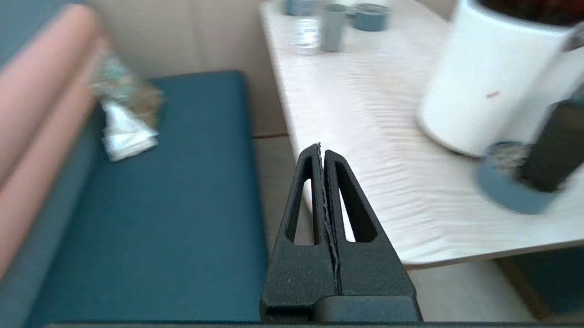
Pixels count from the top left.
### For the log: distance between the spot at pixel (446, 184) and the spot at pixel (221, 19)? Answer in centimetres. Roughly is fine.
117 cm

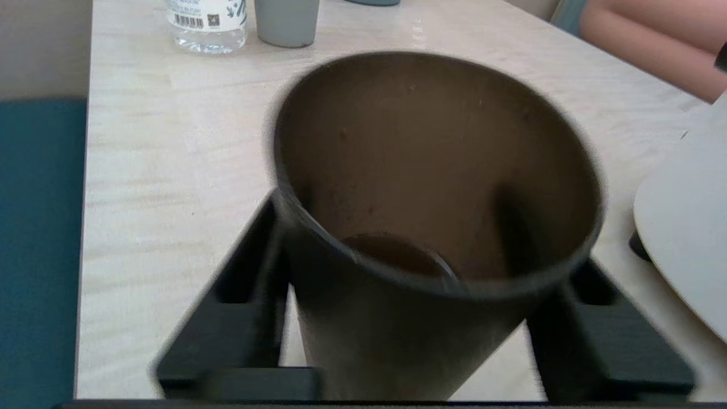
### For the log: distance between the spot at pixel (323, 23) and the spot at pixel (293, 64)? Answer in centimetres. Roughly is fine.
13 cm

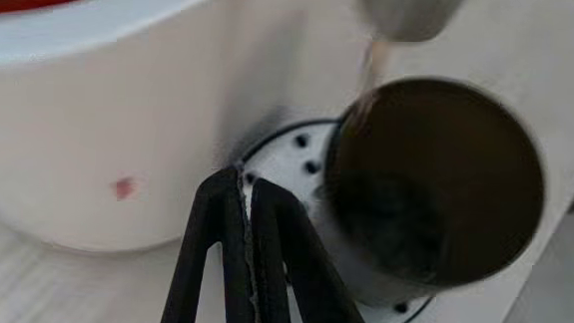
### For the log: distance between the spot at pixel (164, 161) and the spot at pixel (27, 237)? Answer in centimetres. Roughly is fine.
17 cm

